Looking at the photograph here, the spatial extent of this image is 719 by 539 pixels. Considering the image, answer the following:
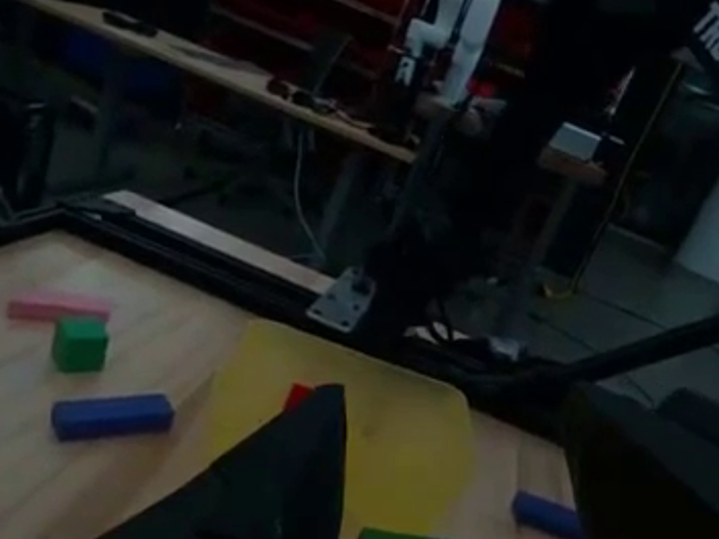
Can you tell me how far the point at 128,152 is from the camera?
3.512m

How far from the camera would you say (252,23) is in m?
3.631

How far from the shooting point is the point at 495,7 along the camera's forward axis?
2.341 metres

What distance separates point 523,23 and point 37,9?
2.331 meters

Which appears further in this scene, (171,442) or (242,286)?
(242,286)

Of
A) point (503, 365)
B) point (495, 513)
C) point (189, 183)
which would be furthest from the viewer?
point (189, 183)

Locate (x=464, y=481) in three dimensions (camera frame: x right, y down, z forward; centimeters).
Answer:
(7.2, 14.4, 43.7)

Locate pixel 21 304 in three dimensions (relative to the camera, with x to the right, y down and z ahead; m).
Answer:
(-0.272, 0.029, 0.544)

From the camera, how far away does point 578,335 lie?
10.746 feet

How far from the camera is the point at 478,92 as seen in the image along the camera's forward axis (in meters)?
2.674

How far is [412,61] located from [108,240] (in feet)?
6.672

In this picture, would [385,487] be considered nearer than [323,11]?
Yes

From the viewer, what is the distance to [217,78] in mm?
2758

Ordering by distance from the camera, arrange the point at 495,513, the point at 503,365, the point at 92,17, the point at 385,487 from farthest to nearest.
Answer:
the point at 92,17
the point at 503,365
the point at 495,513
the point at 385,487

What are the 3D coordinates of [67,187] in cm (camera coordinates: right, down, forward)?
(-120.8, -33.8, 282.1)

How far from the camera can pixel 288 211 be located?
3427mm

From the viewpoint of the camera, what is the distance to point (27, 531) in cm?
35.6

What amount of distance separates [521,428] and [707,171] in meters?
4.455

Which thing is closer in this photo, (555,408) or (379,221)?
(555,408)

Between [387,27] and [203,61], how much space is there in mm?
1112

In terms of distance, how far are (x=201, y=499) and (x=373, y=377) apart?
47.5 centimetres

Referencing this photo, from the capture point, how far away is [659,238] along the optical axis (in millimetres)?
4606

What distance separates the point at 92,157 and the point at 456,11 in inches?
73.93
